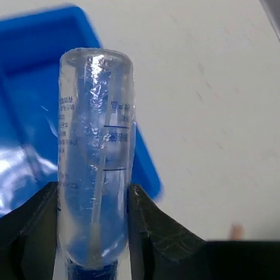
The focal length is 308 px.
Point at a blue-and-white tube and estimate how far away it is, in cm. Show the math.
Position in the image: (95, 144)
Edges: (59, 194), (125, 194)
Apparent span = 125 - 59 = 66 px
Physical span ≈ 2.8 cm
Depth = focal length × physical span / apparent span = 308 × 2.8 / 66 = 13.1 cm
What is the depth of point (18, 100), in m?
0.34
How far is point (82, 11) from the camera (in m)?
0.29
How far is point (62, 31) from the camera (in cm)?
31.2
